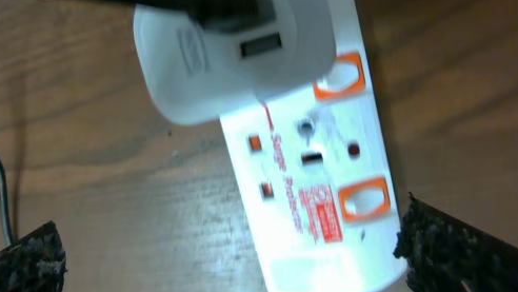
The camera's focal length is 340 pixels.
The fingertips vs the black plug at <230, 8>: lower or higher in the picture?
lower
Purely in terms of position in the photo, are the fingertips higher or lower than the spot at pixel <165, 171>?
lower
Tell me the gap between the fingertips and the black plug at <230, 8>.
6.2 cm
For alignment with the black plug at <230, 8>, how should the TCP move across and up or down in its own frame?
right: 0.3 cm and up: 6.1 cm
